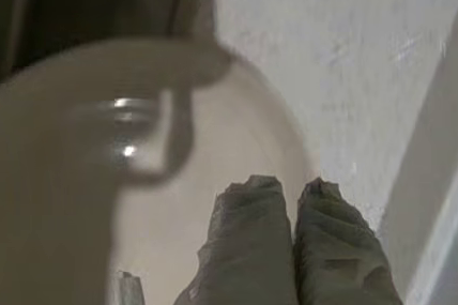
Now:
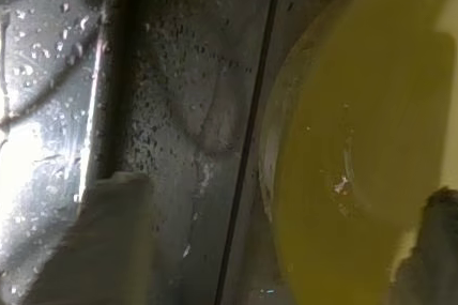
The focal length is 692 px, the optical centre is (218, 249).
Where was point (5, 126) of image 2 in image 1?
out of view
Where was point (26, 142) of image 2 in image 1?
out of view
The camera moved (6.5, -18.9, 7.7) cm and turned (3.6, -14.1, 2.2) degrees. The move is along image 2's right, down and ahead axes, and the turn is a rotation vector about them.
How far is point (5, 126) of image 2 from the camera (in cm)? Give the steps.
In image 1: out of view, so can't triangulate
Depth by eye ~ 38.2 cm
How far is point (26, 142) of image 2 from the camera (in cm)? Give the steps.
In image 1: out of view, so can't triangulate
Depth by eye ~ 38.6 cm
